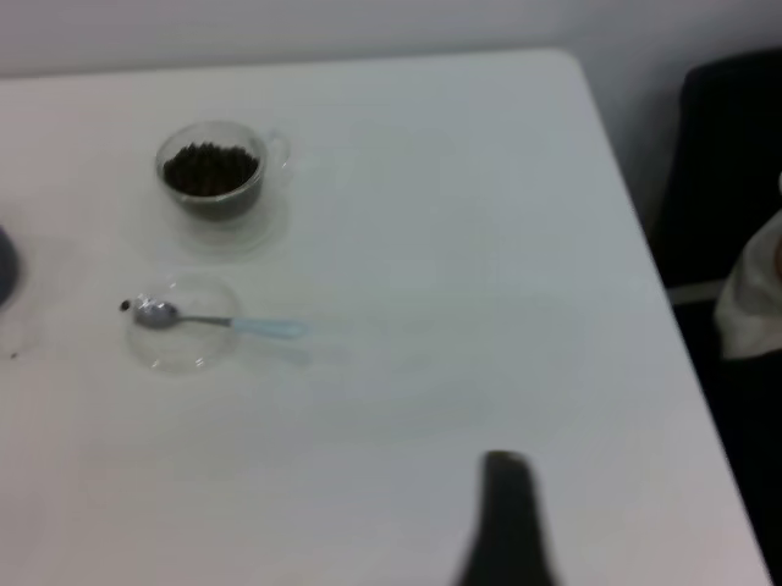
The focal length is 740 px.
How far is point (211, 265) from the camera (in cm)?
61.5
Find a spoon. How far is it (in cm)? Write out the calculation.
Position in the image: (155, 314)
Opposite edges: (132, 310), (297, 337)
Size in pixels = √((297 − 132)² + (337 − 310)²) = 167 px
Physical size ≈ 13.0 cm
Distance from the camera = focal length × physical size / size in pixels = 740 × 13.0 / 167 = 57.6 cm
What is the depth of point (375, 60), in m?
0.765
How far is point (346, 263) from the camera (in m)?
0.617
